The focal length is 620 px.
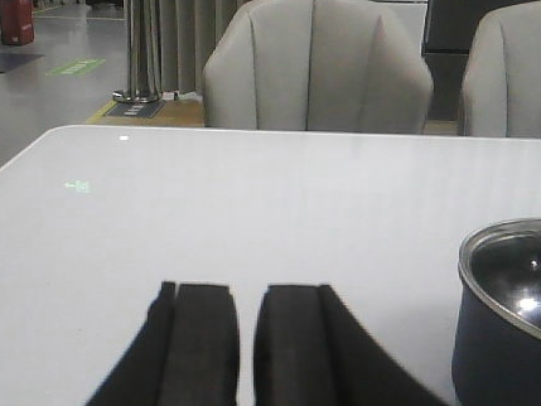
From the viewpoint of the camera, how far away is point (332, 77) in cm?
131.4

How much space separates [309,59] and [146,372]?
1.288m

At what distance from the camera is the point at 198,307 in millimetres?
101

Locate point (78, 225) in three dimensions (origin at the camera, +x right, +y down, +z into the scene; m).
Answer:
(-0.187, 0.021, 0.599)

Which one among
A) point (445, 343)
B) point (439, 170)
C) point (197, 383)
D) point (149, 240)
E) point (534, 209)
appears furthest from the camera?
point (439, 170)

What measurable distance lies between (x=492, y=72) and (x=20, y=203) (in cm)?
96.1

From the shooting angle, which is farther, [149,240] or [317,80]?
[317,80]

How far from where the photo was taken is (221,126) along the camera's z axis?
4.100ft

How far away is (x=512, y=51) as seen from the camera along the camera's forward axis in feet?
4.178

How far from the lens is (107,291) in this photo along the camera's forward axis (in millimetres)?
490

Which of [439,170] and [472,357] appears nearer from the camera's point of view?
[472,357]

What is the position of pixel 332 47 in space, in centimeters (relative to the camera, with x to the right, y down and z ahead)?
(13.1, -33.1, 130.8)

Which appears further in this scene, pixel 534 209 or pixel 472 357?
pixel 534 209

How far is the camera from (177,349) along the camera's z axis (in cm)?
9.1

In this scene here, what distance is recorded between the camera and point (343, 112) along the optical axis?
1321 mm

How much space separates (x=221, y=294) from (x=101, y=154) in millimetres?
721

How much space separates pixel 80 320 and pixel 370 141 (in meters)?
0.541

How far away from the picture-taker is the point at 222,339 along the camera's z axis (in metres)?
0.094

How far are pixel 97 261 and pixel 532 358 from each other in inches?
14.02

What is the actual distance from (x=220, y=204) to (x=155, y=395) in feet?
1.901

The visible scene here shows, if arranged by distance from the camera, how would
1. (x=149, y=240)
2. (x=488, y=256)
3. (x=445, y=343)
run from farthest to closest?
(x=149, y=240)
(x=445, y=343)
(x=488, y=256)

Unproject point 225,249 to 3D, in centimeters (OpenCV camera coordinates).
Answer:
(-4.2, 4.2, 56.6)

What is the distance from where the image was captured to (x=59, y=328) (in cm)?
44.3
